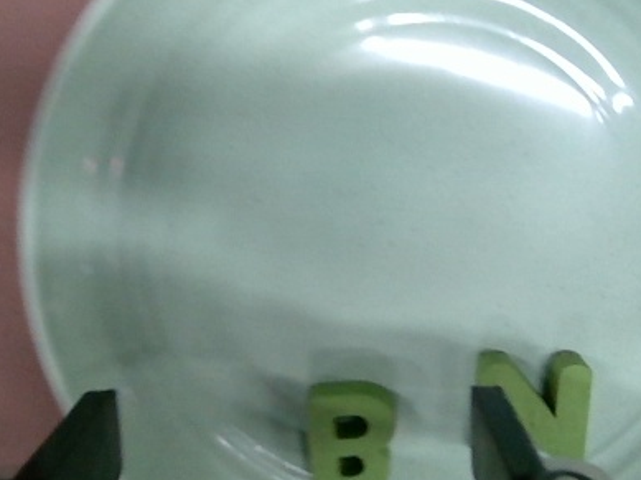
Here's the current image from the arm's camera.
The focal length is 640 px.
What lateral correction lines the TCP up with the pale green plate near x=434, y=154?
right: 3.6 centimeters
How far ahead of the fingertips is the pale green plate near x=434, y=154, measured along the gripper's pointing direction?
around 1.1 centimeters
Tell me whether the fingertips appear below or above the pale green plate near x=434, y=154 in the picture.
below
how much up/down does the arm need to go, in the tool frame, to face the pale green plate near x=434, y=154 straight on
up: 6.3 centimeters
